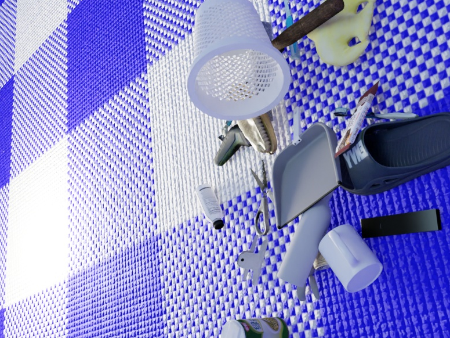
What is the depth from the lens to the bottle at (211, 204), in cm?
122.0
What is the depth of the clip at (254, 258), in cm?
110.4
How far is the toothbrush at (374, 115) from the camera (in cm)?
97.1
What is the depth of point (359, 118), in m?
0.933
